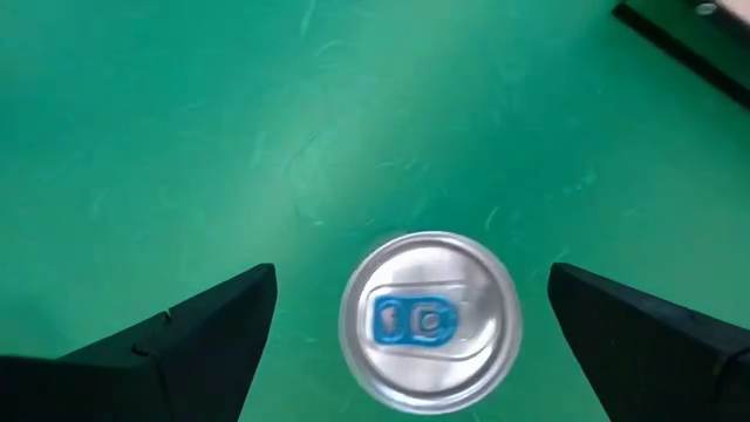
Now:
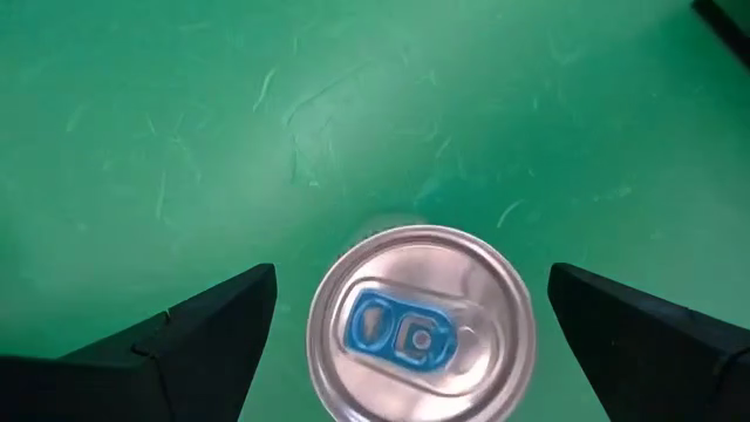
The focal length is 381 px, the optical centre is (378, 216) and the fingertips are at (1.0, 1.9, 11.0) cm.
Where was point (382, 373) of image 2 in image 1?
[408, 356]
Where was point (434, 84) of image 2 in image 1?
[405, 119]
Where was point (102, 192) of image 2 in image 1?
[128, 261]
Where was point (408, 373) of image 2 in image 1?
[428, 349]
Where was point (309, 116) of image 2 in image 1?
[303, 164]
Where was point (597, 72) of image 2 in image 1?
[544, 82]
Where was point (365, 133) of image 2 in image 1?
[353, 170]
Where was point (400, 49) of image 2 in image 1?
[370, 94]
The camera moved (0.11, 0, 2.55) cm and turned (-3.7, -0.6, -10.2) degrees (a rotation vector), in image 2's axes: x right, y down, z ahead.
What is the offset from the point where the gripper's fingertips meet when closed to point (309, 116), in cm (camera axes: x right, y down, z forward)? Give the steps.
Match in image 1: (303, 164)
Lens distortion: small
Without the rotation = (303, 164) rotated by (3.7, 0.6, 10.2) degrees = (319, 127)
Disparity in y = 127 - 116 = 11 px
Pixels from centre = 127 - 216 = -89 px
Depth = (focal length · move down - pixels from centre · move ahead) / disparity = (381 · 0 - (-89) · 2.55) / 11 = (0 - (-226.95)) / 11 = 226.95 / 11 = 20.6 cm
Right of the camera = (x - centre x) · depth / focal length = (309 - 378) · 20.6 / 381 = -3.7 cm
Down from the camera = (y - centre y) · depth / focal length = (116 - 216) · 20.6 / 381 = -5.4 cm
From the fingertips = (right, down, depth) - fingertips = (-3.7, -5.4, 20.6) - (1.0, 1.9, 11.0) = (-4.7, -7.3, 9.6) cm
Between the fingers? no
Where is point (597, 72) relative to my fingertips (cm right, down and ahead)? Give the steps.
Match in image 1: (544, 82)
Lens distortion: small
Without the rotation = (544, 82) rotated by (3.7, 0.6, 10.2) degrees = (577, 86)
Disparity in x = 577 - 597 = -20 px
Pixels from centre = 577 - 378 = 199 px
Depth = (focal length · move right - pixels from centre · move ahead) / disparity = (381 · 0.11 - 199 · 2.55) / (-20) = (41.91 - 507.45) / (-20) = -465.54 / (-20) = 23.3 cm
Right of the camera ≈ 13.6 cm
Down from the camera ≈ -8.9 cm
From the fingertips = (right, down, depth) - fingertips = (13.6, -8.9, 23.3) - (1.0, 1.9, 11.0) = (12.6, -10.8, 12.3) cm
Between the fingers? no
